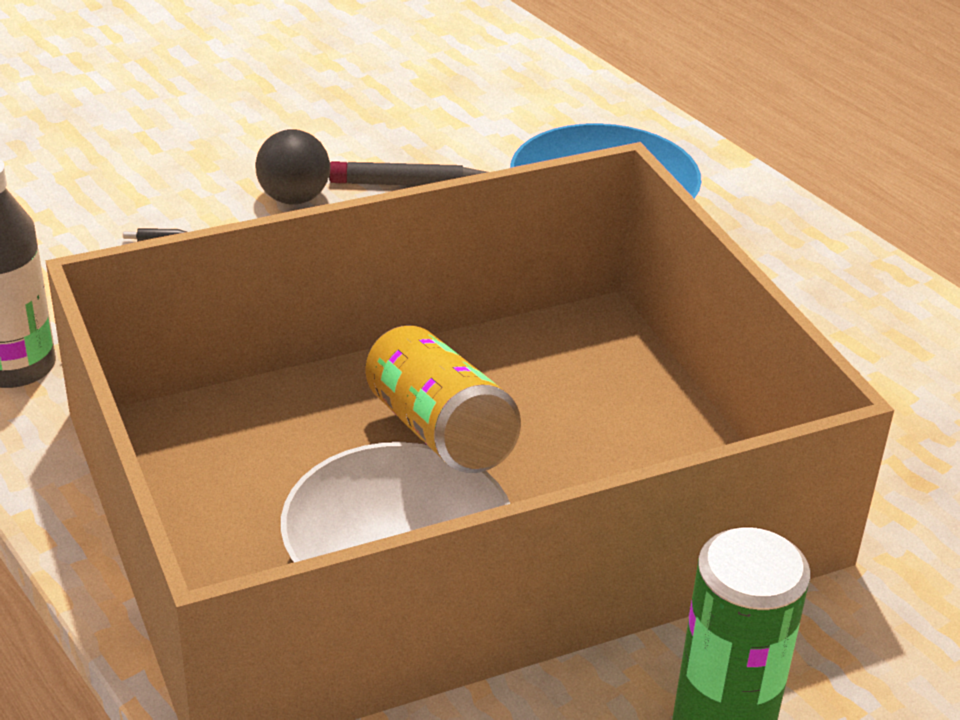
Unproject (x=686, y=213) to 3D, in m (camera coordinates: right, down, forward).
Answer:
(0.133, -0.094, 1.053)

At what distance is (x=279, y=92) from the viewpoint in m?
1.386

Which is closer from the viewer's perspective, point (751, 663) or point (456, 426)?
point (751, 663)

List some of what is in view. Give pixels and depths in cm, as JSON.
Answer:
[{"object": "marker", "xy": [396, 173], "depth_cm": 126.7}]

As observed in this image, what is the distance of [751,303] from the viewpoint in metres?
1.001

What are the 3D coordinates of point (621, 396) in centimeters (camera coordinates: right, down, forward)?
(9.3, 2.4, 108.1)

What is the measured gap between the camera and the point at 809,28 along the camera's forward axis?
11.317 ft

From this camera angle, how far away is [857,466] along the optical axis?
91.3cm

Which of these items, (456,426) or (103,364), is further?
(103,364)

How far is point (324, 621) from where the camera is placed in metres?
0.812

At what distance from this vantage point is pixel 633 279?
1.149 m

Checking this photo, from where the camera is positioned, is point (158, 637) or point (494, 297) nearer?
point (158, 637)

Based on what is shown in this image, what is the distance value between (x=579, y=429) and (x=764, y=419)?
11.8cm

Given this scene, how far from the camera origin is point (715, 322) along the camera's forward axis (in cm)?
104.9

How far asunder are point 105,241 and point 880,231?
191.7cm

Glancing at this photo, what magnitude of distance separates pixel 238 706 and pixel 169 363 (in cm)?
29.5

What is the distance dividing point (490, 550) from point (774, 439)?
6.55 inches

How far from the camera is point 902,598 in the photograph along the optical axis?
95.0 centimetres
